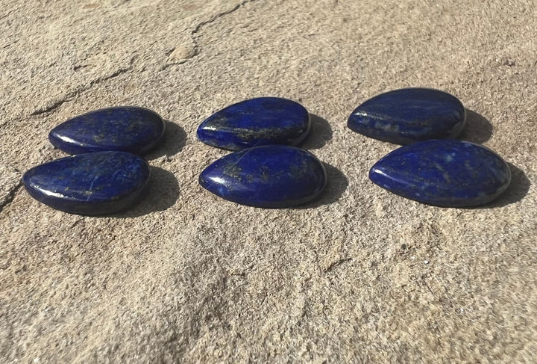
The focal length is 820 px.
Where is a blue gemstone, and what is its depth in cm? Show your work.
Location: (444, 173)
Edges: (371, 170), (509, 176)
Span in pixels = √((509 − 371)² + (176 − 170)²) = 138 px
Physical span ≈ 3.1 cm
Distance from the camera = focal length × physical span / span in pixels = 820 × 3.1 / 138 = 18.4 cm
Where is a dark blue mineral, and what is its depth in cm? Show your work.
Location: (266, 176)
Edges: (199, 178), (326, 176)
Span in pixels = √((326 − 199)² + (178 − 176)²) = 127 px
Physical span ≈ 2.8 cm
Distance from the camera = focal length × physical span / span in pixels = 820 × 2.8 / 127 = 18.1 cm
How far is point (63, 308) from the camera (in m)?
0.167
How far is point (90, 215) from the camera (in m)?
0.185
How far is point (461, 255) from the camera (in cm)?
17.3
